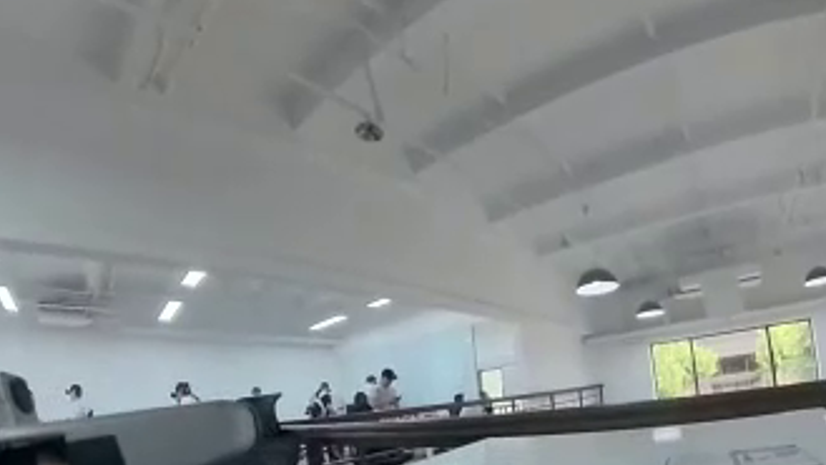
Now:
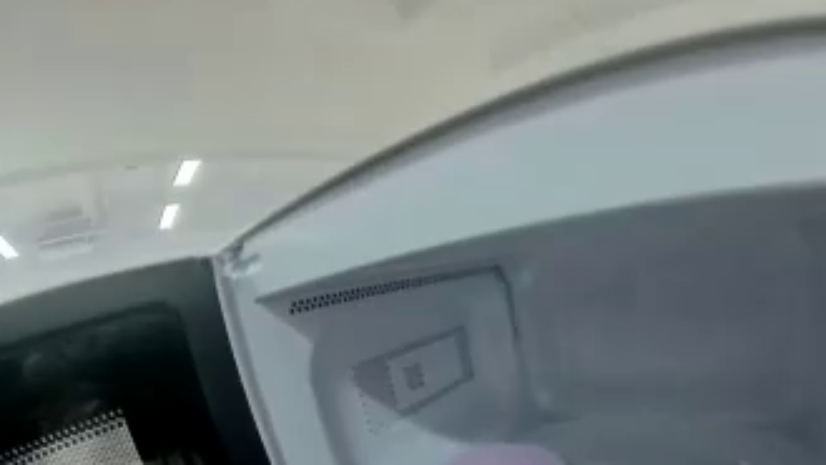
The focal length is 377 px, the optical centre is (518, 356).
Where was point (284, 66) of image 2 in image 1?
[300, 197]
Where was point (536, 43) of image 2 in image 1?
[524, 199]
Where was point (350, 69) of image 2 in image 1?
[358, 208]
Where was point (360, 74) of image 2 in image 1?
[366, 213]
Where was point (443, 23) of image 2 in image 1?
[444, 176]
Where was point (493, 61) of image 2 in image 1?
[485, 212]
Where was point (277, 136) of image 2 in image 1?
[284, 261]
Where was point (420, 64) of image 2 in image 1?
[421, 210]
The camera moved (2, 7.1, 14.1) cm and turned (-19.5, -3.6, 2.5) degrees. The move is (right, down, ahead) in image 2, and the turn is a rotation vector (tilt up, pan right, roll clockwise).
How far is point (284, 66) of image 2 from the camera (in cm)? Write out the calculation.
In image 1: (300, 197)
Lens distortion: too large to triangulate
Depth by eye ~ 237.7 cm
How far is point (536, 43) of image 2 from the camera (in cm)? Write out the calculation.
In image 1: (524, 199)
Lens distortion: too large to triangulate
Depth by eye ~ 365.0 cm
